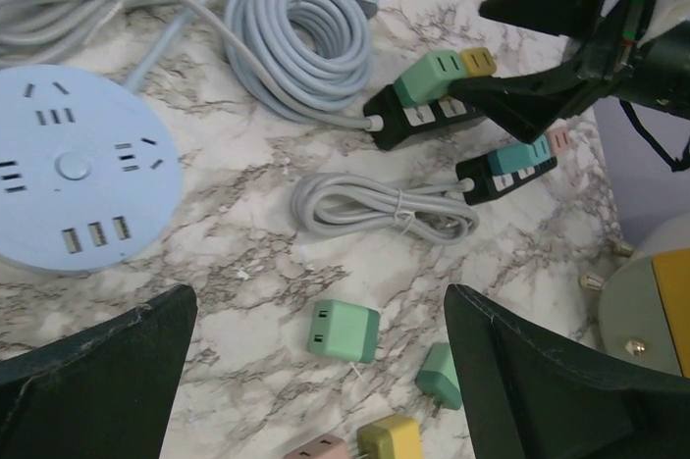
### Please indicate whether the green plug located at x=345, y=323 is to the left or right of the robot's gripper in the image.
Right

### Using the wrist camera's axes, express the position of the round blue socket hub located at x=56, y=172 relative to the green plug located at x=345, y=323 as left/right, up/down and forward/back distances. (Unit: cm)
14.9 centimeters left, 9.5 centimeters up, 9.6 centimeters back

